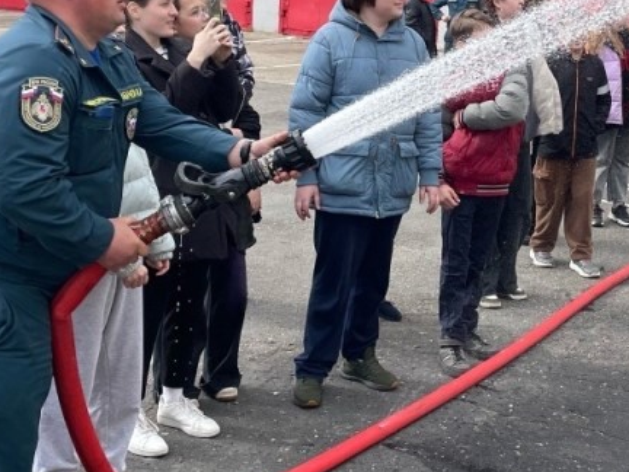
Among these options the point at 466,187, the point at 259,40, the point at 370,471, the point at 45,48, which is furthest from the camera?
the point at 259,40

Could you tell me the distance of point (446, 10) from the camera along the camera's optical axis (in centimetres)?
1628

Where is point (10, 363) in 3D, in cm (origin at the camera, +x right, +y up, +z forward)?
(-81, -34, 335)

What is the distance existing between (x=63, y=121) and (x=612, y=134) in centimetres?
666

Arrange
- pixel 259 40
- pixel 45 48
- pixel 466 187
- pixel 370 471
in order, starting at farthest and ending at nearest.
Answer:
1. pixel 259 40
2. pixel 466 187
3. pixel 370 471
4. pixel 45 48

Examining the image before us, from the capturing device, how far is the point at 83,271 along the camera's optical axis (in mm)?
3419

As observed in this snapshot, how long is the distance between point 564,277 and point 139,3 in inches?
151

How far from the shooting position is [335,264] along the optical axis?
215 inches

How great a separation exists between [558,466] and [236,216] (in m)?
1.65

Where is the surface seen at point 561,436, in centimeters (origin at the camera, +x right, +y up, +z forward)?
(106, -86, 517)

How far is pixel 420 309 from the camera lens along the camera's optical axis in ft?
23.2

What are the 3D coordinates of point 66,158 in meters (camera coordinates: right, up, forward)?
(-0.67, 0.21, 3.33)

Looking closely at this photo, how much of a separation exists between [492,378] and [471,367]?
16 centimetres

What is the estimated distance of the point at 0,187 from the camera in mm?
3177

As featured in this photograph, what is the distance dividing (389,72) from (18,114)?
2.49 m

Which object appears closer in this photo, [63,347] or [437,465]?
[63,347]

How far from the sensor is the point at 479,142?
241 inches

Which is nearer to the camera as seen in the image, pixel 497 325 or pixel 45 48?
pixel 45 48

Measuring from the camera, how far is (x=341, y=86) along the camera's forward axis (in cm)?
534

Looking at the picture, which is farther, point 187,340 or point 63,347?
point 187,340

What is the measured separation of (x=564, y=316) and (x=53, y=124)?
13.4 ft

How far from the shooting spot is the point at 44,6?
3400 millimetres

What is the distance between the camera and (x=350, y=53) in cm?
533
